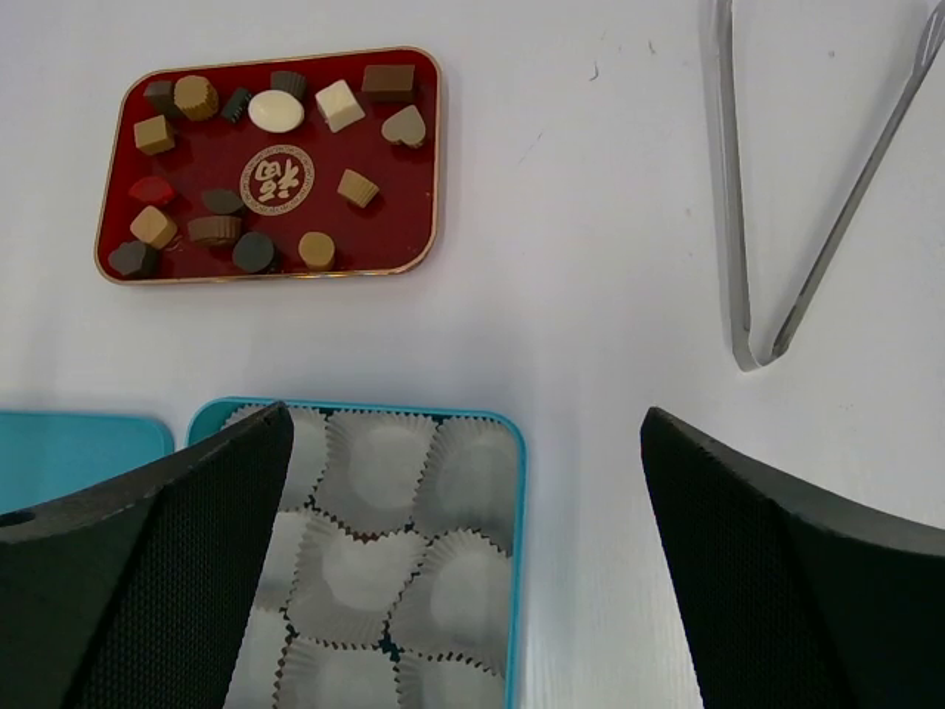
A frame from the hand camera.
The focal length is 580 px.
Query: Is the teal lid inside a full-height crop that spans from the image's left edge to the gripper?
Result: yes
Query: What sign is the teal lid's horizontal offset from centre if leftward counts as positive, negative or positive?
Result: positive
